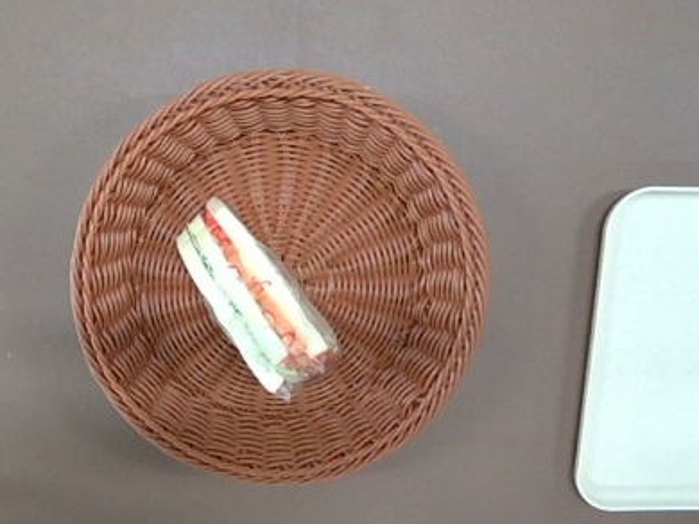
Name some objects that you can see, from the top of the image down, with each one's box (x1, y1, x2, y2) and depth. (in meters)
- brown wicker basket: [72, 72, 488, 485], 0.518 m
- wrapped sandwich: [176, 197, 339, 402], 0.432 m

